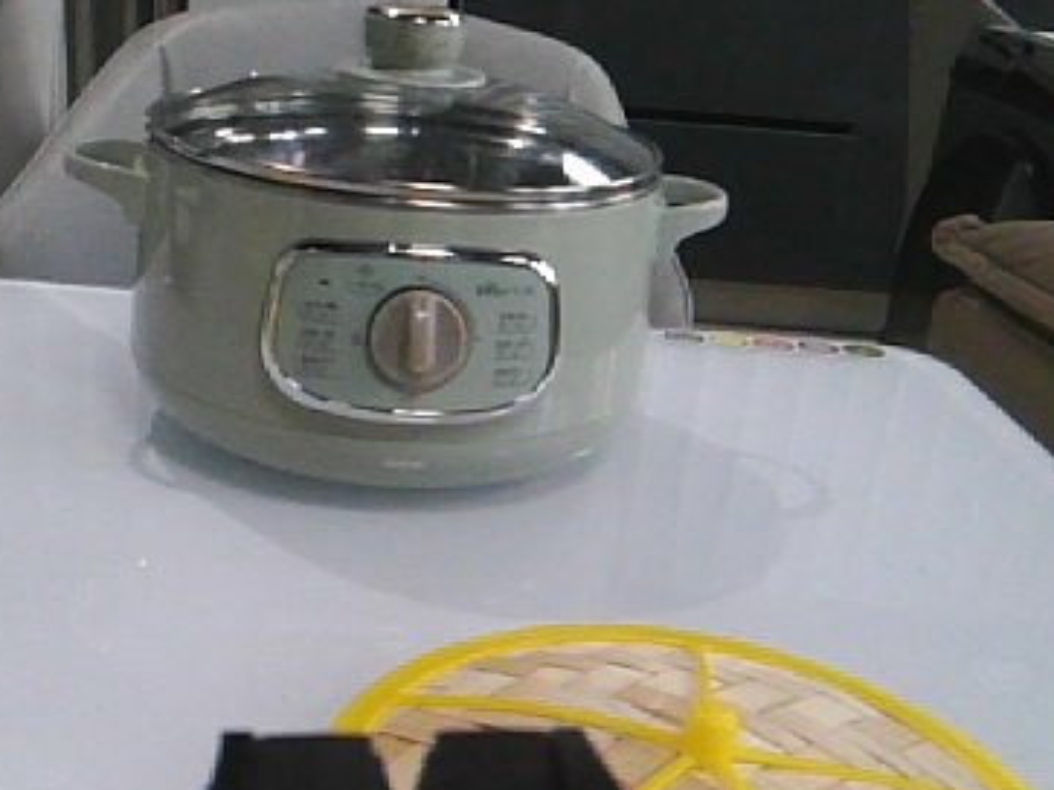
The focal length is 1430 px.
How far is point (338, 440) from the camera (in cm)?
58.9
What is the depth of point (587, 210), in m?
0.587
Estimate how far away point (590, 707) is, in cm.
42.4
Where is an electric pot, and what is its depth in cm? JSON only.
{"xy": [402, 254], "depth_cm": 56.0}
